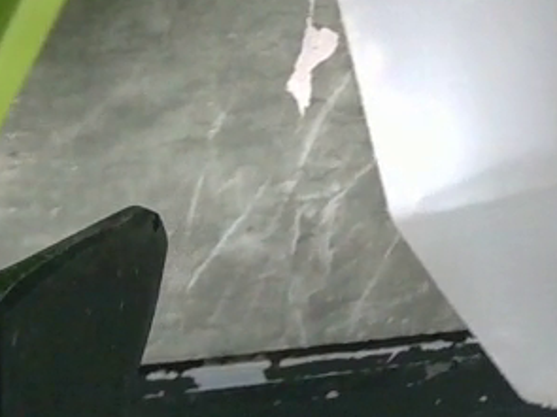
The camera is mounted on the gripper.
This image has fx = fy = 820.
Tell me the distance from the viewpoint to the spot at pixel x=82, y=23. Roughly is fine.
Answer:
11 inches
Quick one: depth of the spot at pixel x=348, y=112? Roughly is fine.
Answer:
13 inches
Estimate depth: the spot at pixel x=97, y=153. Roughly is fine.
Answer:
12 inches
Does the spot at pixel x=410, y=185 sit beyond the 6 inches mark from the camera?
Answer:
Yes
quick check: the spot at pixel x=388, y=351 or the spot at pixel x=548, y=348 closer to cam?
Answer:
The spot at pixel x=548, y=348
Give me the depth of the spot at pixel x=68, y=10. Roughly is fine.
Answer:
11 inches
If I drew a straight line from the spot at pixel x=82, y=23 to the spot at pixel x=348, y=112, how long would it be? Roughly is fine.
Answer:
4 inches
